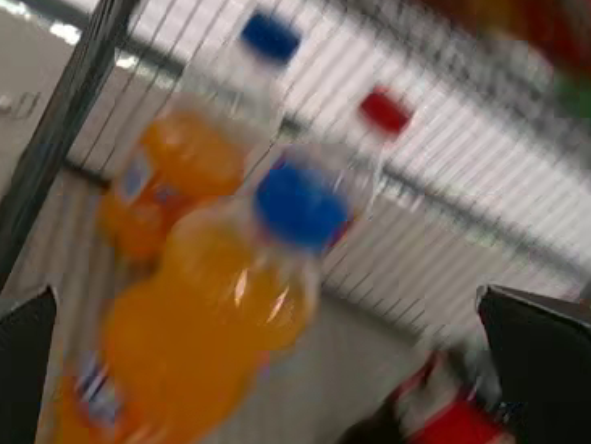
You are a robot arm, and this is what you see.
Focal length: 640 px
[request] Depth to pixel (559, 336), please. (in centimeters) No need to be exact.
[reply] 9 centimeters.
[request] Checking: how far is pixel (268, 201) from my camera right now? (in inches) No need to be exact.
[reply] 8 inches.
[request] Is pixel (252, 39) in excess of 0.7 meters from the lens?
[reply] No.
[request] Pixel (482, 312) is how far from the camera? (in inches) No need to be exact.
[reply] 4 inches.
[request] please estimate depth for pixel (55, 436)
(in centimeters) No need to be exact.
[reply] 26 centimeters.
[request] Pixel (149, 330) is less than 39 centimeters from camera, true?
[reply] Yes.
